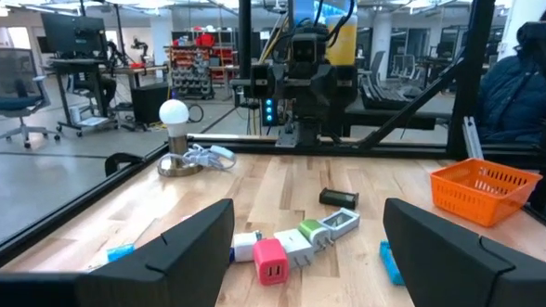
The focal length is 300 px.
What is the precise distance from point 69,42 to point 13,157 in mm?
1488

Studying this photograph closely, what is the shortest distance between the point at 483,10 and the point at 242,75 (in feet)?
2.557

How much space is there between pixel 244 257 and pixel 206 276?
295mm

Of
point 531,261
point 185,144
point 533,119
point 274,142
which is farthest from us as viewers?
point 533,119

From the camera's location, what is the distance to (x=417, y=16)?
3.768 m

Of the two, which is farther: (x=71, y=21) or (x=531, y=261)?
(x=71, y=21)

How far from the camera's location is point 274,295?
31.3 cm

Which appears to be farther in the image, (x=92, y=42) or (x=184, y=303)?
(x=92, y=42)

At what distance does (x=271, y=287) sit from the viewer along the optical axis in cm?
32.5

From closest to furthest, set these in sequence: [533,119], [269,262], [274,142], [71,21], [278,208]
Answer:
[269,262] < [278,208] < [274,142] < [533,119] < [71,21]

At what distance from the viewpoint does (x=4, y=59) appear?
3479mm

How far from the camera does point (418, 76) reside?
12.435 feet

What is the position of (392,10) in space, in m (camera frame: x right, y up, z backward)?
(1.543, 1.846, -3.825)

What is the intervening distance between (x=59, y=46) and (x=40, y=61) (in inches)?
14.94

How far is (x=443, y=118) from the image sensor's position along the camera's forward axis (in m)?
0.877

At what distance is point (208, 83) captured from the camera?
4.927 meters

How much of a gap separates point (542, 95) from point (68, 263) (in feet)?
4.682

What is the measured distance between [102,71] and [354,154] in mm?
4124

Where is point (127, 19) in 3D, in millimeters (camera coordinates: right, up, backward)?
(-2113, 1961, -4450)

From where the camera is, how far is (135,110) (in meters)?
3.993

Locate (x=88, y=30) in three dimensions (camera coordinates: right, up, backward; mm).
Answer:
(-2255, 1513, -3755)

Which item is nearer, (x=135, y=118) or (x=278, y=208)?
(x=278, y=208)

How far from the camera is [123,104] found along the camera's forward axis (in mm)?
4189
